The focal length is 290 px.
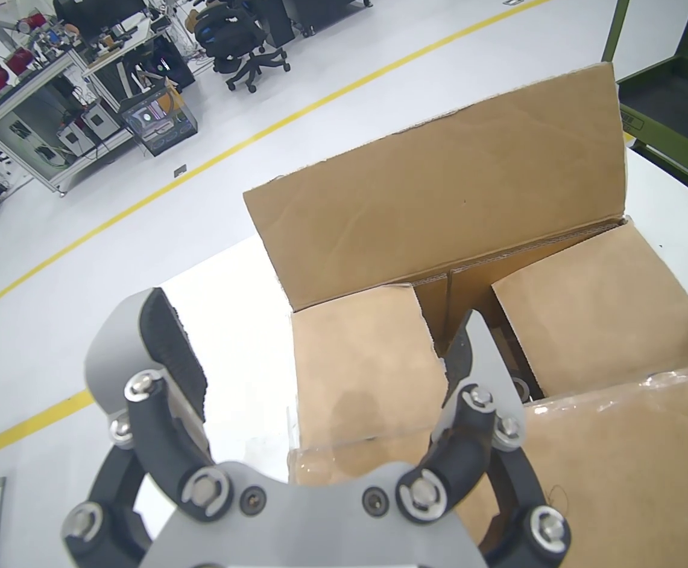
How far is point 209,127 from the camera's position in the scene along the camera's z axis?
7.799ft

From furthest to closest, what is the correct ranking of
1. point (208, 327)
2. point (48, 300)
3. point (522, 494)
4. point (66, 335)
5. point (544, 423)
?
point (48, 300) > point (66, 335) > point (208, 327) > point (544, 423) > point (522, 494)

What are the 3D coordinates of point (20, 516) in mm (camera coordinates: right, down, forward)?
(-1446, 1044, 971)

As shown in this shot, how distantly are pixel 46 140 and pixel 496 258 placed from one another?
3734 millimetres

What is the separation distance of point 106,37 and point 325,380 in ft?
11.210

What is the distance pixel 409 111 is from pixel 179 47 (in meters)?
3.425

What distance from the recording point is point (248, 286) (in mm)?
537

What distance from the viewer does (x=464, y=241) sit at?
258 mm

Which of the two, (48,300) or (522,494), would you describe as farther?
(48,300)

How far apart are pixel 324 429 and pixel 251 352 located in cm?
28.0

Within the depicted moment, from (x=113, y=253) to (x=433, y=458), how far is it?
7.768 ft

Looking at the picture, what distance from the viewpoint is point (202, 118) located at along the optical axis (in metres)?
2.526

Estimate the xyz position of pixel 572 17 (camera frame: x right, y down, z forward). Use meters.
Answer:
(1.548, -1.794, 1.909)

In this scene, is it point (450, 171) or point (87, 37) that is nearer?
point (450, 171)

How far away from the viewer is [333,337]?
0.255 metres

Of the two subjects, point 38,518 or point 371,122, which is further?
point 371,122

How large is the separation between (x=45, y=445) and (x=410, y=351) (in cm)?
188.7

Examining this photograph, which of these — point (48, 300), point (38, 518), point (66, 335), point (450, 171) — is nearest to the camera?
point (450, 171)

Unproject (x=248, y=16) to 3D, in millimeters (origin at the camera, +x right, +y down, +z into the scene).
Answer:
(-746, -2109, 2181)

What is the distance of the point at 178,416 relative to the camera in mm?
72

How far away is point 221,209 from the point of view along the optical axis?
1724 millimetres

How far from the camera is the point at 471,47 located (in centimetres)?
197.5

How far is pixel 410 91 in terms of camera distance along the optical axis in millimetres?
1859
